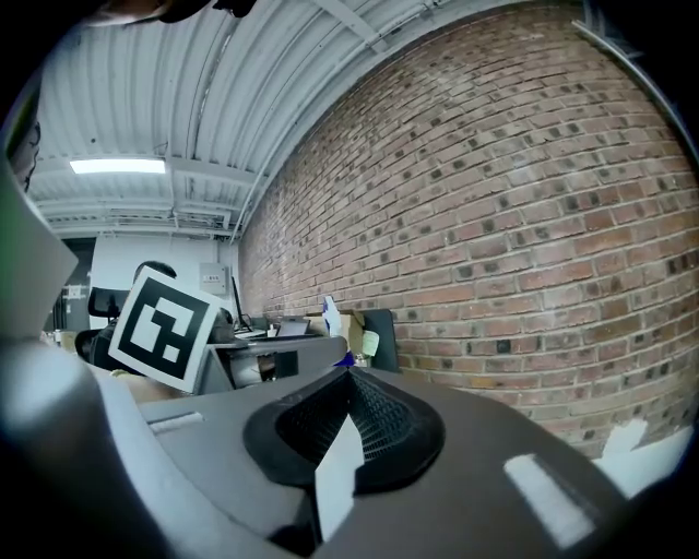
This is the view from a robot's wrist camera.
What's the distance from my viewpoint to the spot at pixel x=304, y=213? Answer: 109.4cm
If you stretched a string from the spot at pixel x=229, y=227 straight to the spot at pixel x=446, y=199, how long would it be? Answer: 334.8cm
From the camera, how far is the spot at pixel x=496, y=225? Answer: 37.2cm
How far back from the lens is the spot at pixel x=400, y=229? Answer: 59.8cm
